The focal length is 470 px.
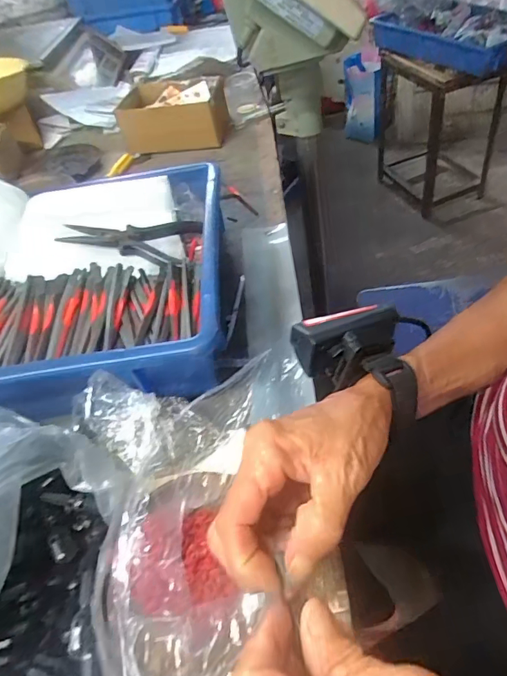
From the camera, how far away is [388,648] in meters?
0.73

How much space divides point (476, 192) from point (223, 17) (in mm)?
944

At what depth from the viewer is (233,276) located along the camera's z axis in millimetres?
489

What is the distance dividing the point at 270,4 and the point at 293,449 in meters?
0.44

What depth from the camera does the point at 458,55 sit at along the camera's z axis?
1.07 m

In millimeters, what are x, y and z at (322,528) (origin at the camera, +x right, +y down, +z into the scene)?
(32, 85, 216)

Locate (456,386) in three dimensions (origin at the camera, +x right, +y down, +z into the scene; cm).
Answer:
(14.1, 3.3, 31.6)

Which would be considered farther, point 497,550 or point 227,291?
point 227,291

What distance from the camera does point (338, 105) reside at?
2.03 m

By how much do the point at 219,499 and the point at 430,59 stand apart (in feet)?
4.31

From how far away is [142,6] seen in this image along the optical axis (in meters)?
1.11

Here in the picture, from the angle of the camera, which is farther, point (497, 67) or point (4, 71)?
point (497, 67)

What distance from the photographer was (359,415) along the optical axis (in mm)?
250

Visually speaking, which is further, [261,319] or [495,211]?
[495,211]

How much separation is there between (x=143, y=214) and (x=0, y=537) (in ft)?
1.12

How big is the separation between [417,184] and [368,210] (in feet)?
1.00

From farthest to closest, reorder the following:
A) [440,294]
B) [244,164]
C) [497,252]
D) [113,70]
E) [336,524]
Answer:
[497,252]
[440,294]
[113,70]
[244,164]
[336,524]

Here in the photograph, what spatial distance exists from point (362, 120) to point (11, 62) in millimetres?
1374

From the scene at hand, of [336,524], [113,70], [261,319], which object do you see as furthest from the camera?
[113,70]

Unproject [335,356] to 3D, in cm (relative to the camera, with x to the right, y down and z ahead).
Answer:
(5.1, 1.1, 28.8)

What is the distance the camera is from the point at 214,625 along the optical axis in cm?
27.6

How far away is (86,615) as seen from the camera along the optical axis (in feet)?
0.97

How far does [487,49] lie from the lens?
42.13 inches
